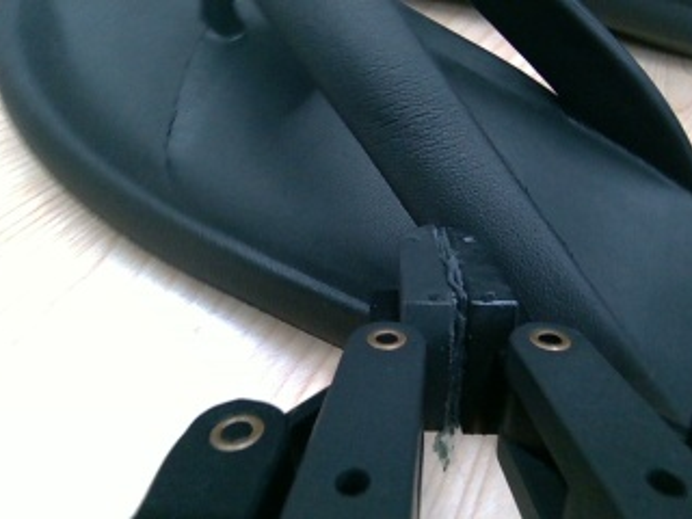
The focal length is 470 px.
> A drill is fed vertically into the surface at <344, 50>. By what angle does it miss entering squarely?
41°
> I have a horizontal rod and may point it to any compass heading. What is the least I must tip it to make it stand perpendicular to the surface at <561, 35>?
10°
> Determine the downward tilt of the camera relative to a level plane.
66°
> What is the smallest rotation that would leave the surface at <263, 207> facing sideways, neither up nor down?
84°
